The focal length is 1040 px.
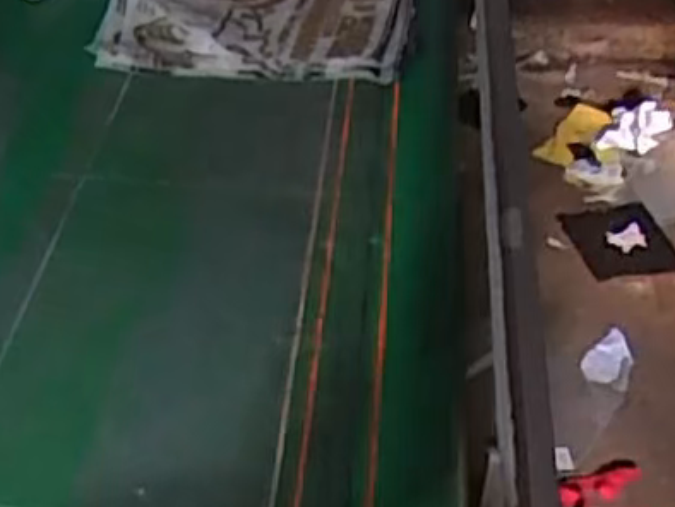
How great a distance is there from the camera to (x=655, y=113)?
2420 mm

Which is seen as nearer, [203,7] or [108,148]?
[108,148]

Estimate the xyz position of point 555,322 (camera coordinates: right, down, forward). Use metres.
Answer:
(0.395, 0.123, 1.953)

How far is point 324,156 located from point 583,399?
1081 mm

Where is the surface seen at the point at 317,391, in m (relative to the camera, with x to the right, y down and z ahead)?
(-0.015, 0.096, 0.748)

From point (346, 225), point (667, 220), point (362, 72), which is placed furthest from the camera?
point (667, 220)

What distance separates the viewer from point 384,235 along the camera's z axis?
885 mm

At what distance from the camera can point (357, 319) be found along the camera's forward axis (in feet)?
2.649

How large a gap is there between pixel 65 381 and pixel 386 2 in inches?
22.60

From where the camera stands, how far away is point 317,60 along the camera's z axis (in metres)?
1.050

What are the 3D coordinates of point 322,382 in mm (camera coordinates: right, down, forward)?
(-11, 91, 754)

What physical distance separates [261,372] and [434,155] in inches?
18.58

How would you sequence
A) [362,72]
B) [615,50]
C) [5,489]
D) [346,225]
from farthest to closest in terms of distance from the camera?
[615,50] > [362,72] > [346,225] > [5,489]

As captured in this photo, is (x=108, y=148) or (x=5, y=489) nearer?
(x=5, y=489)

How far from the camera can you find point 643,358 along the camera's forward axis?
1933 millimetres

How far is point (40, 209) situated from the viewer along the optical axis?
2.921 ft

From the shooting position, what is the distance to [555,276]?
2.032 meters

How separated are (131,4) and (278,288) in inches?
18.56

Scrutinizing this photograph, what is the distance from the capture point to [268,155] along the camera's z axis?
3.074ft

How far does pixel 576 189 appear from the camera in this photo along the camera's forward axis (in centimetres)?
226.7

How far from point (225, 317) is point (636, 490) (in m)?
1.089

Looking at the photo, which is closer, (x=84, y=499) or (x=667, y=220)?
(x=84, y=499)

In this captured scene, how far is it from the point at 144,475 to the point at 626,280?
1.521m
